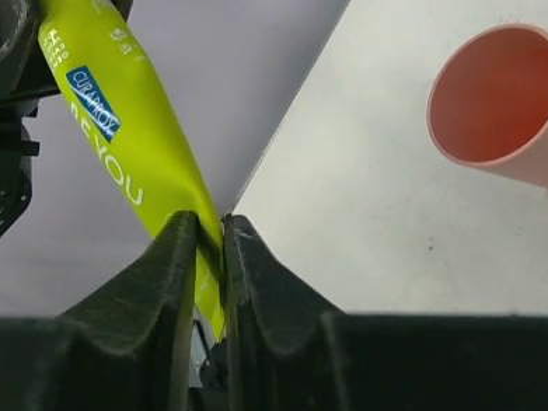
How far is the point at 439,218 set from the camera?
0.50m

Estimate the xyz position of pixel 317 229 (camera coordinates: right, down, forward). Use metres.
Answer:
(0.048, 0.026, 0.633)

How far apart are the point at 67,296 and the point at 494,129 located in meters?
0.68

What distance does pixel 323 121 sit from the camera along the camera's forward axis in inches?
26.27

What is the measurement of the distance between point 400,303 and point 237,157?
1.250ft

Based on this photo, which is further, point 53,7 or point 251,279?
point 53,7

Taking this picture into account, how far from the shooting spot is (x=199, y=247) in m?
0.14

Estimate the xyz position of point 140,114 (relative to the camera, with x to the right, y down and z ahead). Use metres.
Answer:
(-0.038, -0.026, 0.155)

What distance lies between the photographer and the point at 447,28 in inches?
21.25

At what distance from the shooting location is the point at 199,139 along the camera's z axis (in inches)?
30.62

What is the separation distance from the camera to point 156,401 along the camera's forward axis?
0.06 metres

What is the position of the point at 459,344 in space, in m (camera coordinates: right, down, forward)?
(0.011, 0.008, 0.034)

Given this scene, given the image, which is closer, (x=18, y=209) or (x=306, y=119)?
(x=18, y=209)

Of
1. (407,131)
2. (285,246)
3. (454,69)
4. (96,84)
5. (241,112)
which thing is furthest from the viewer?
(241,112)

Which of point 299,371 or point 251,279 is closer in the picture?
point 299,371

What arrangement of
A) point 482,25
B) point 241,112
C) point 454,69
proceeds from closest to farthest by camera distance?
point 454,69 → point 482,25 → point 241,112

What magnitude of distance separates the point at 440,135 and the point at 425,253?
0.18 metres

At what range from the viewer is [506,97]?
1.258ft

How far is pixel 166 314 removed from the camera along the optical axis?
79mm

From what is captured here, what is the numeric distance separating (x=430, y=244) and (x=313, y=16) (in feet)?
1.25

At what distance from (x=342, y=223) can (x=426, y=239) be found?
11.2 centimetres

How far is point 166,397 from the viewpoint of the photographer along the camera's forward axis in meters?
0.07
